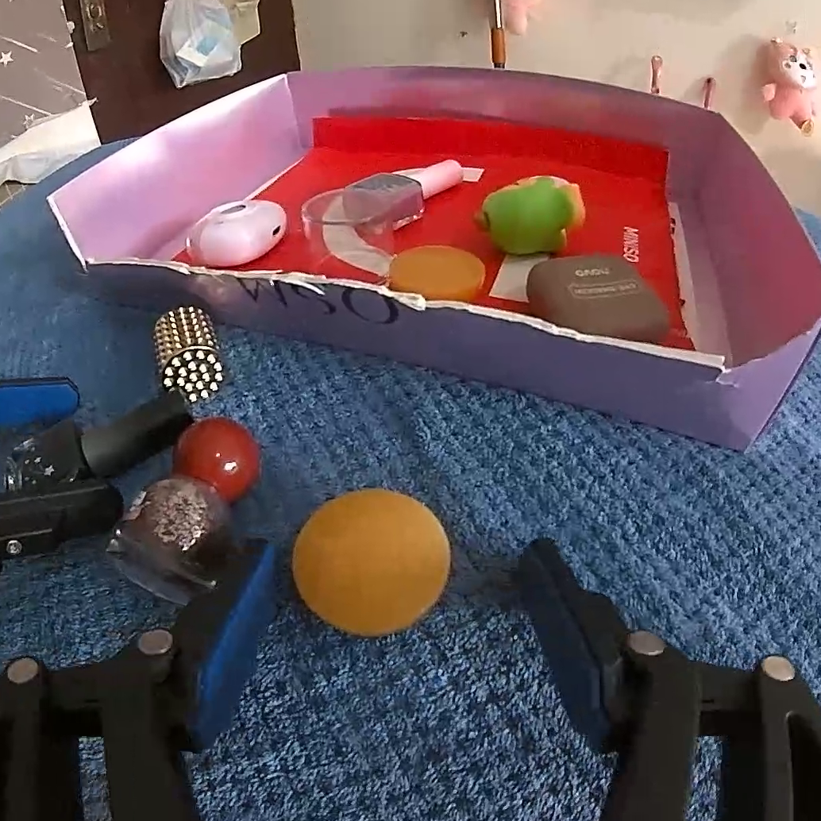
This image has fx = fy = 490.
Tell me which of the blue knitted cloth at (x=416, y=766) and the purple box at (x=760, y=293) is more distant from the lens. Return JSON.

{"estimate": "purple box"}

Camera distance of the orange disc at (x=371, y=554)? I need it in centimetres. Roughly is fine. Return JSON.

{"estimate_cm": 10}

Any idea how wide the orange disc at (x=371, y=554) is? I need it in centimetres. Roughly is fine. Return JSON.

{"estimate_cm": 3}

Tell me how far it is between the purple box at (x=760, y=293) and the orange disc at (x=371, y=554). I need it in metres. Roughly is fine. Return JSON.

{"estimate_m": 0.16}

